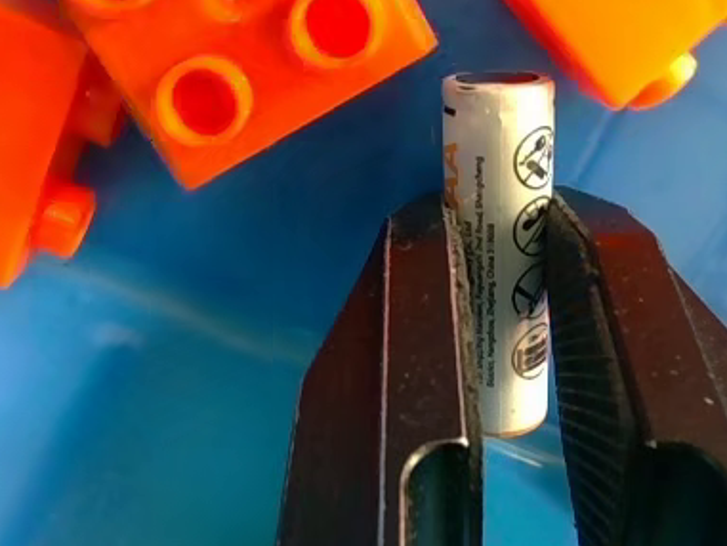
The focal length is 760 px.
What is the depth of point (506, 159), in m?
0.090
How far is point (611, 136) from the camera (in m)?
0.111
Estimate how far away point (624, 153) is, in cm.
11.2
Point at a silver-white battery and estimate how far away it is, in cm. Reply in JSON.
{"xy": [498, 142], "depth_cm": 9.2}
